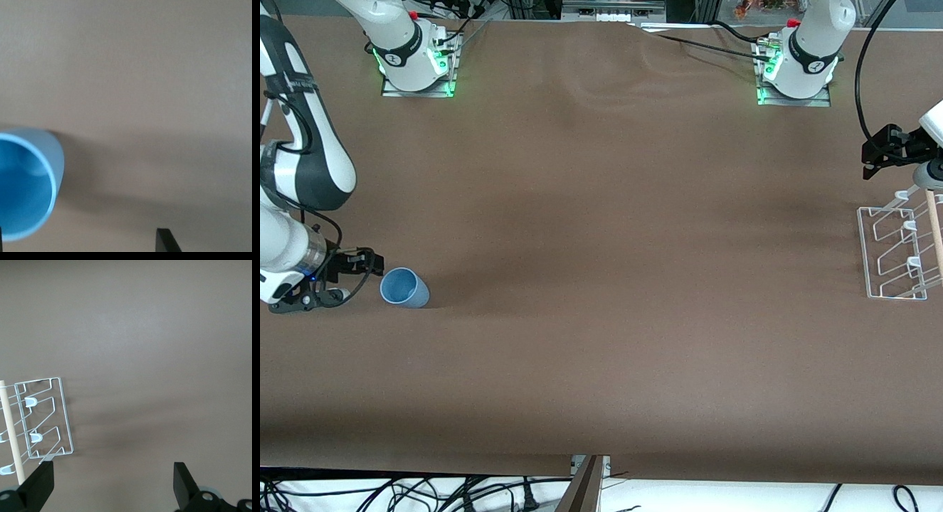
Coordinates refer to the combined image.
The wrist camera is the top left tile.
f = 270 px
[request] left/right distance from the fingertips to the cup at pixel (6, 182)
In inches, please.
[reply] 3.1 in left.
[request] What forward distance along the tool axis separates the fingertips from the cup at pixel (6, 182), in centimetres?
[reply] Around 9.9 cm.
